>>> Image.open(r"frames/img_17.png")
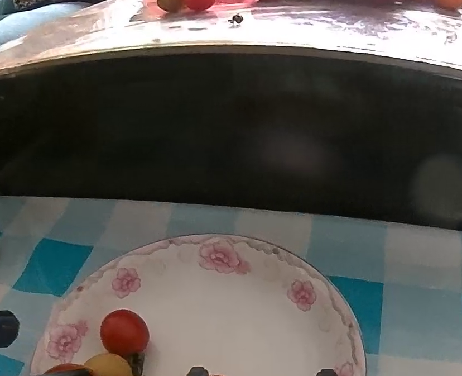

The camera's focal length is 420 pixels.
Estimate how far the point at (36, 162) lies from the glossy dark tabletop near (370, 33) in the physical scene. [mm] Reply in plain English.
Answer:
They're about 296 mm apart.
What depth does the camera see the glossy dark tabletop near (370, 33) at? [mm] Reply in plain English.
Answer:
The camera is 252 mm from the glossy dark tabletop near (370, 33).
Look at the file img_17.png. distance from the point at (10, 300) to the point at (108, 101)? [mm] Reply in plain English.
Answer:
Straight line: 166 mm.
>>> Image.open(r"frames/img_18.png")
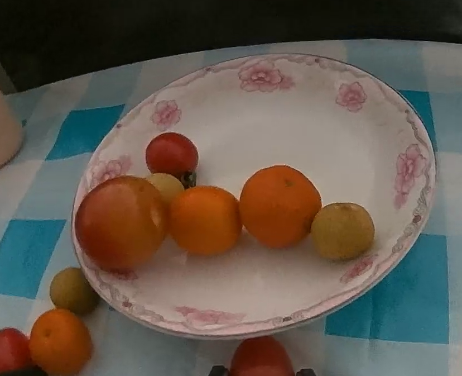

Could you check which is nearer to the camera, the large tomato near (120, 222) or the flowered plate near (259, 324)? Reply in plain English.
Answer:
The closer one is the flowered plate.
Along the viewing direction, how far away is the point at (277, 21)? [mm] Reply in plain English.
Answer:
294 mm.
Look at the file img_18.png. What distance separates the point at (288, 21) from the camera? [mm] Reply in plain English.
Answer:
That's 292 mm.
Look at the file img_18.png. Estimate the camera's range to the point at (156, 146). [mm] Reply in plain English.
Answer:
The point at (156, 146) sits about 225 mm away.
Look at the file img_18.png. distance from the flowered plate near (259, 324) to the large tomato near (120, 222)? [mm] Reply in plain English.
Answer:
Just about 71 mm.
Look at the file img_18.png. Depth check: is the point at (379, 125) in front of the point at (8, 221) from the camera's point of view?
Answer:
Yes
